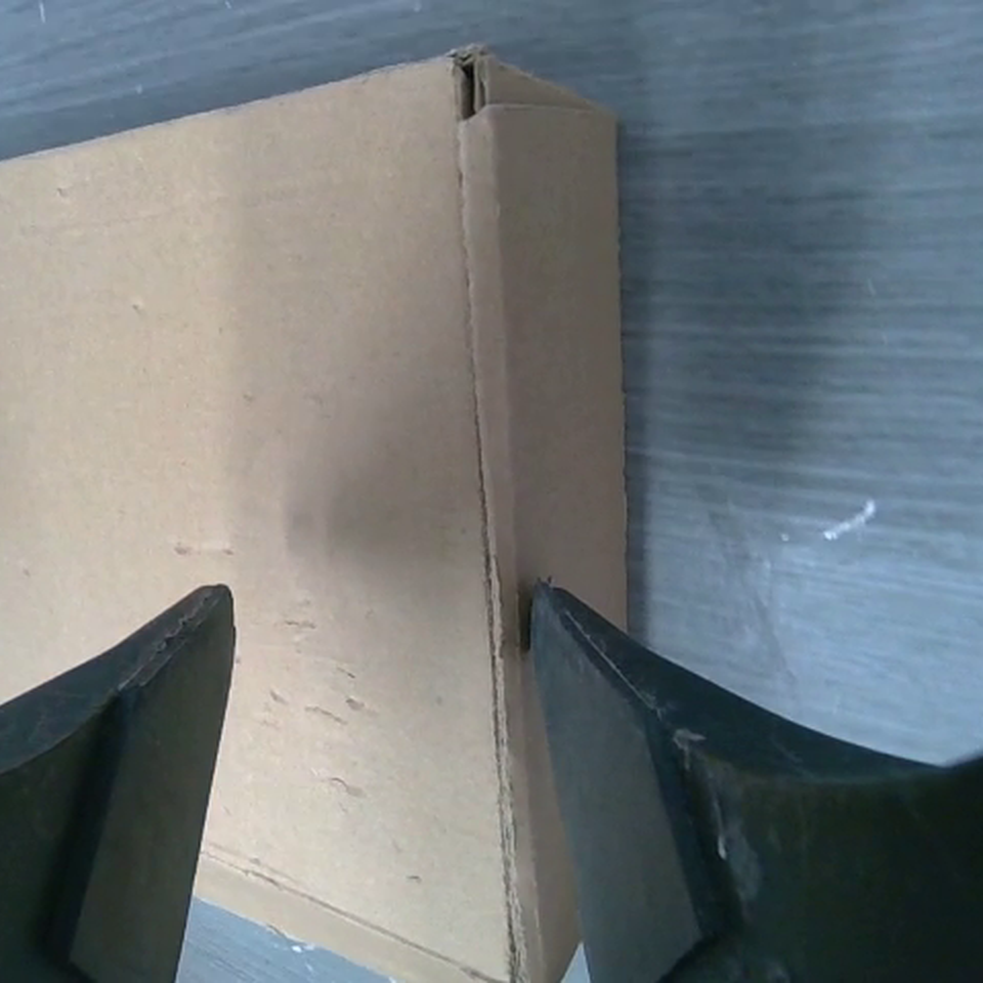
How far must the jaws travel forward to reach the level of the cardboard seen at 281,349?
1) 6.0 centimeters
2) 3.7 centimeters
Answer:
2) 3.7 centimeters
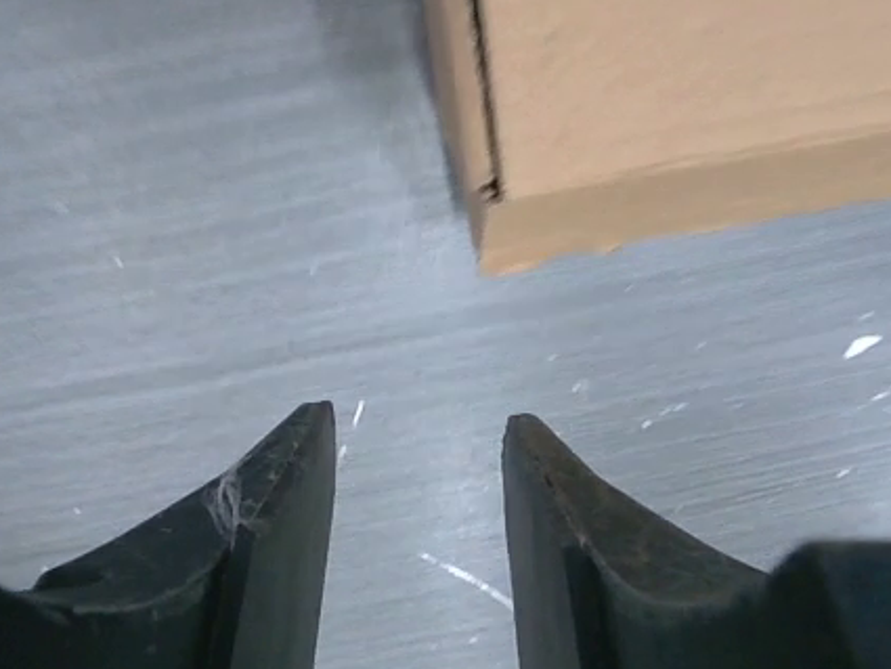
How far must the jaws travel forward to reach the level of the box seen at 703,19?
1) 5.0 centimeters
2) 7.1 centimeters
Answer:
2) 7.1 centimeters
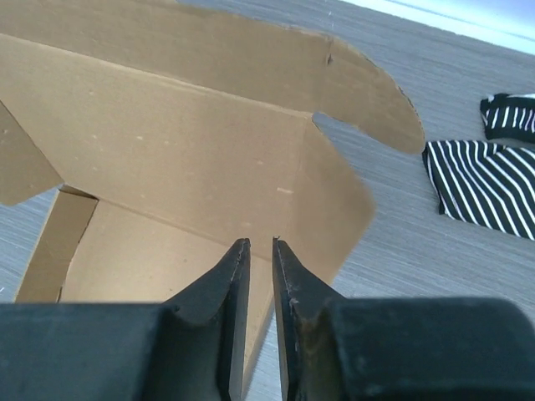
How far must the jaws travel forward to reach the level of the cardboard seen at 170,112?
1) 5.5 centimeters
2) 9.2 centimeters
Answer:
2) 9.2 centimeters
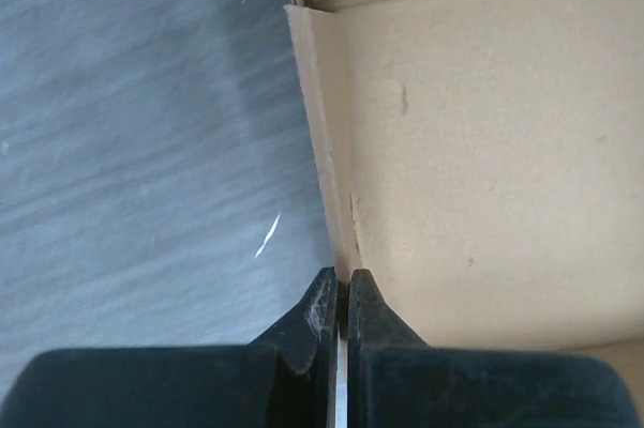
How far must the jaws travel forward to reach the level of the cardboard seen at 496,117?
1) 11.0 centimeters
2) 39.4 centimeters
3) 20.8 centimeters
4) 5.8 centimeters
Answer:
4) 5.8 centimeters
